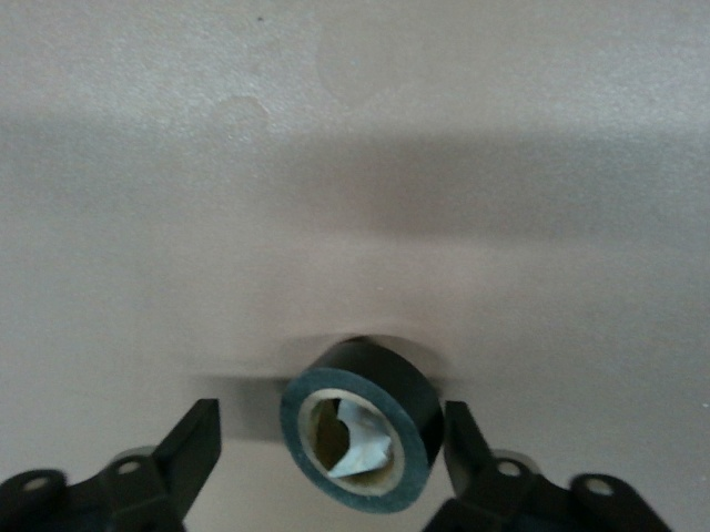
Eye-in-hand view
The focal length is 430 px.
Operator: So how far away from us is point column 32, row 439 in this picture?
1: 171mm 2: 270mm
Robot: 1
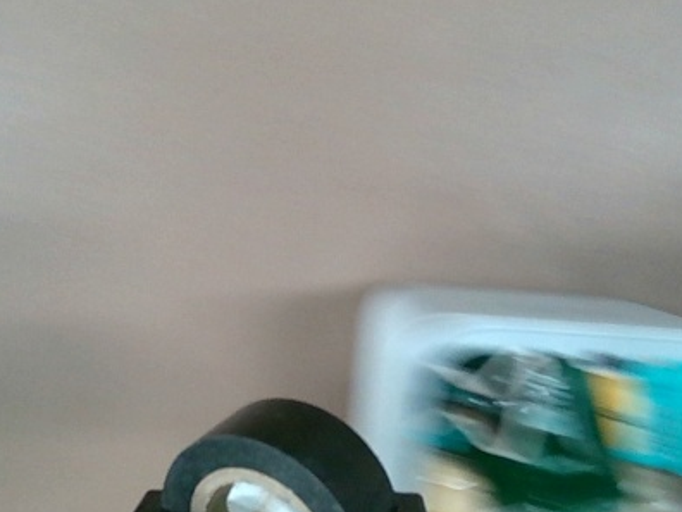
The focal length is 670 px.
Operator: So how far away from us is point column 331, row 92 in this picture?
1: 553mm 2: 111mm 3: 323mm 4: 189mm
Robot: 3
